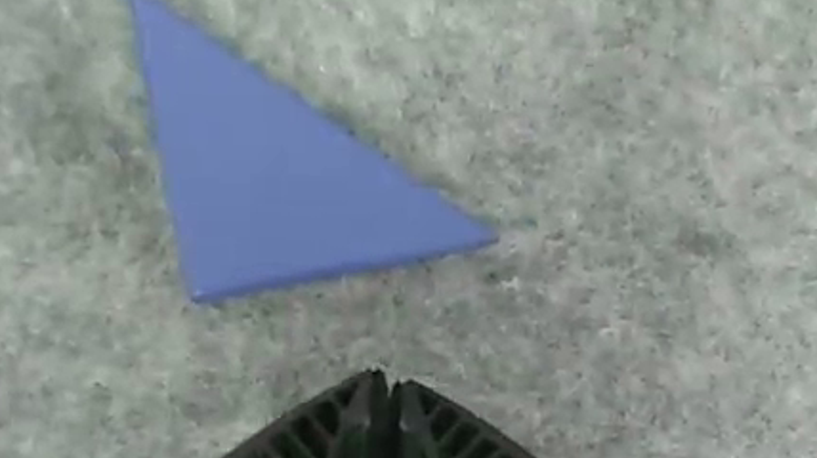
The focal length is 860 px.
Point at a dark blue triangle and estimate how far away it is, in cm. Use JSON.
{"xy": [272, 170], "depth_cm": 12.8}
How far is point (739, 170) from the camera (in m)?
0.151
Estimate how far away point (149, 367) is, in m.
0.132
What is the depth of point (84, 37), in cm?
13.4
